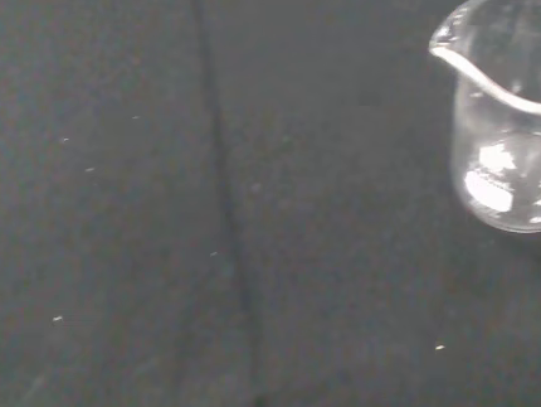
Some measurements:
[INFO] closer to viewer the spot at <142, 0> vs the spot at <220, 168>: the spot at <220, 168>
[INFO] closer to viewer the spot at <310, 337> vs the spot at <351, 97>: the spot at <310, 337>
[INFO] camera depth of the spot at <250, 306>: 0.267 meters
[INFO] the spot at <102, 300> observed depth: 0.277 meters
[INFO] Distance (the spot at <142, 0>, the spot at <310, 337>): 0.177 meters
